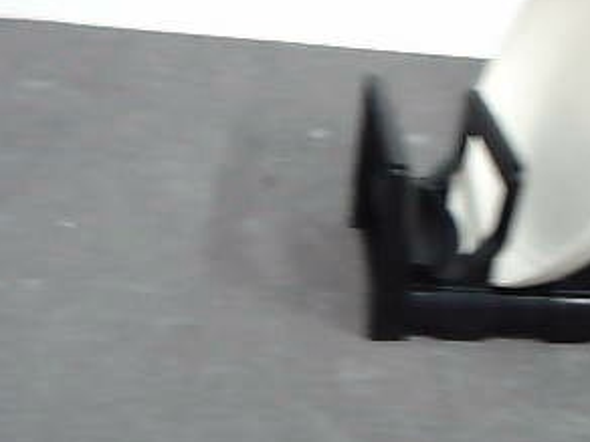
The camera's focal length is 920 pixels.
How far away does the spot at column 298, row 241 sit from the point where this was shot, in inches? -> 18.2 inches
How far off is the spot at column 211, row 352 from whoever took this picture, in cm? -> 37.2 centimetres
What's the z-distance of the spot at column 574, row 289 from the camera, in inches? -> 15.3 inches
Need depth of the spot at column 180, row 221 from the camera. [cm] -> 47.1 centimetres
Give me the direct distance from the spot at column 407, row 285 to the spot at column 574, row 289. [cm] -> 7.5 centimetres
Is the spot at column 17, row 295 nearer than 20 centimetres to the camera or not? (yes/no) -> no
